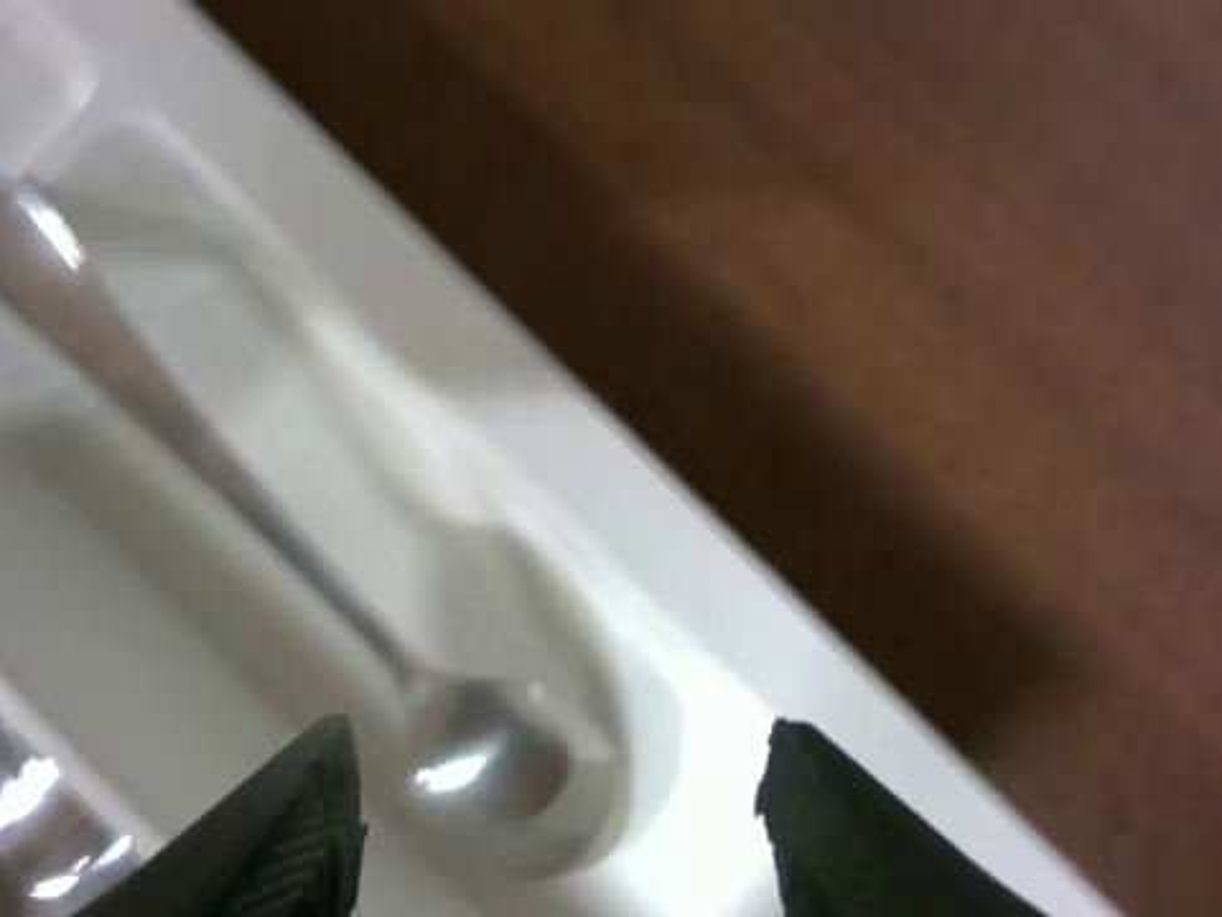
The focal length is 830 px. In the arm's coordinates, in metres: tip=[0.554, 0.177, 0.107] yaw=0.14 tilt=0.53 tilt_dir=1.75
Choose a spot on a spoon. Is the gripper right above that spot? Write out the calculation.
Spoon: pixel (507, 752)
Where the gripper would land: (570, 644)
Error right in the image ≈ -0.015 m
Error up in the image ≈ -0.025 m
Image right, in the arm's axes = (cos(yaw), sin(yaw)) = (cos(0.14), sin(0.14)) = (0.990, 0.140)
Image up, in the arm's axes = (-sin(yaw), cos(yaw)) = (-0.140, 0.990)
Move = error right × image right + error up × image up = -0.015 × (0.990, 0.140) + (-0.025) × (-0.140, 0.990) = (-0.011, -0.027) m
New position = tip + move = (0.554, 0.177) + (-0.011, -0.027) = (0.543, 0.150) m
Length of the move = √((-0.011)² + (-0.027)²) = 0.029 m
Lined up (within 0.02 m)? 0.029 ≥ 0.02, so no
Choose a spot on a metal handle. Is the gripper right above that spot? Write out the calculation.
Metal handle: pixel (11, 233)
Where the gripper would land: (570, 644)
Error right in the image ≈ -0.109 m
Error up in the image ≈ 0.085 m
Image right, in the arm's axes = (cos(yaw), sin(yaw)) = (cos(0.14), sin(0.14)) = (0.990, 0.140)
Image up, in the arm's axes = (-sin(yaw), cos(yaw)) = (-0.140, 0.990)
Move = error right × image right + error up × image up = -0.109 × (0.990, 0.140) + 0.085 × (-0.140, 0.990) = (-0.120, 0.069) m
New position = tip + move = (0.554, 0.177) + (-0.120, 0.069) = (0.434, 0.246) m
Length of the move = √((-0.120)² + 0.069²) = 0.138 m
Lined up (within 0.02 m)? 0.138 ≥ 0.02, so no
